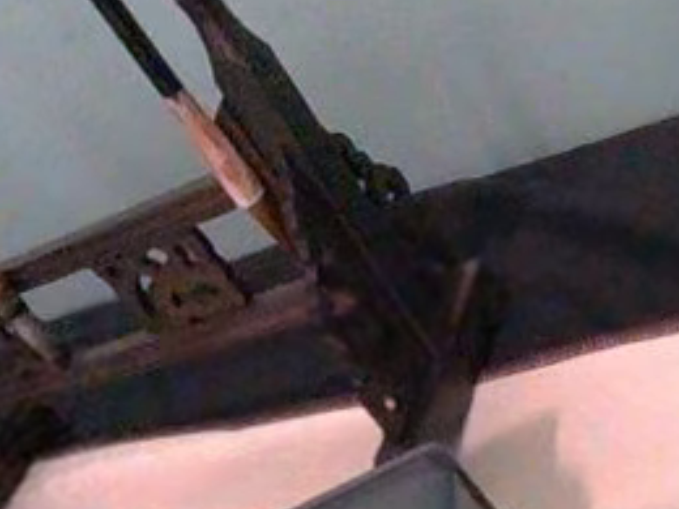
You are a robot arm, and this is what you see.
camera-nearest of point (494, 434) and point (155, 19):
Point (494, 434).
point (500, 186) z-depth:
44.5 centimeters.
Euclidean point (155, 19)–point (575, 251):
23.6 centimeters.
